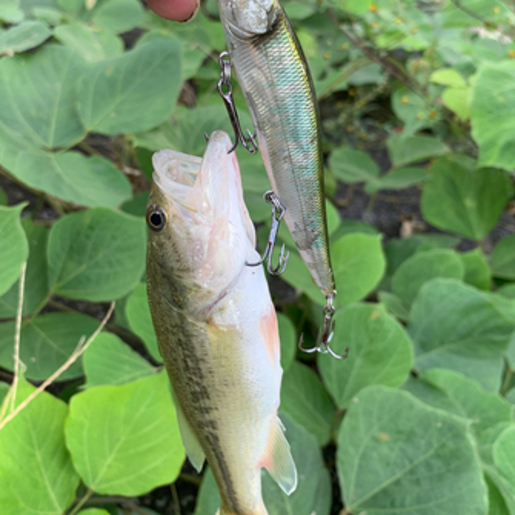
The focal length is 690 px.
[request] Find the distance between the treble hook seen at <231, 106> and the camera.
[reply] 18.2 cm
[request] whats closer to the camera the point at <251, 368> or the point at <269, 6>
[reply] The point at <269, 6>
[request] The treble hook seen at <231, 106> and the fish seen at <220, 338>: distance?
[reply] 6.8 cm
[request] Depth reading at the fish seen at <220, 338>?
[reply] 20.2 cm
